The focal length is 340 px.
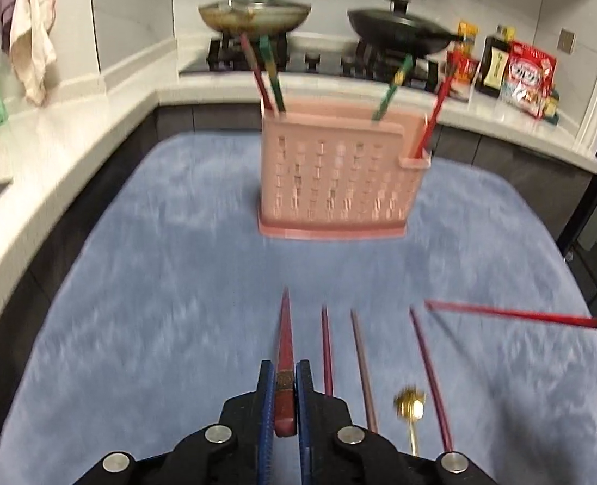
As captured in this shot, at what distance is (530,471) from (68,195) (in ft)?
2.052

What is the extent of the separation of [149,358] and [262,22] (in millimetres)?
824

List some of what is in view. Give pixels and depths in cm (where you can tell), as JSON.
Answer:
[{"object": "blue tabletop", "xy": [153, 267], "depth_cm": 33.5}, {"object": "pink holder", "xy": [333, 180], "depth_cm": 34.1}, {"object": "dark red chopstick", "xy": [284, 327]}, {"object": "gold spoon", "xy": [410, 408], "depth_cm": 23.7}]

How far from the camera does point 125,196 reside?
0.429 meters

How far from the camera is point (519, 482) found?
0.190 metres

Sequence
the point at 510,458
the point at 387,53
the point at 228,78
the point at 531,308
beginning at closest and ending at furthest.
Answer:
the point at 510,458 < the point at 531,308 < the point at 228,78 < the point at 387,53

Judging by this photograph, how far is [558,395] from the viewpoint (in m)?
0.253

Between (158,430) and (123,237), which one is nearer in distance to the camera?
(158,430)

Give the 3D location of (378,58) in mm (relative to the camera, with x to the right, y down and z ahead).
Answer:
(246, -568, 899)

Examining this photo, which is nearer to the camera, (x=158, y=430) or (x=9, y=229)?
(x=158, y=430)

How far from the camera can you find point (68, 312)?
0.917 ft

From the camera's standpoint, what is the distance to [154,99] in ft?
2.152

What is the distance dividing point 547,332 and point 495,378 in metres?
0.122

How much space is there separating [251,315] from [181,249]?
0.118m

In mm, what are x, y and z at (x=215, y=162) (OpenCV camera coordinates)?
(-128, -128, 505)

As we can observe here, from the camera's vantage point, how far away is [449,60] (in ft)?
3.251

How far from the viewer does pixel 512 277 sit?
0.378m

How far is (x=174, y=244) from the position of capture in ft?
1.188
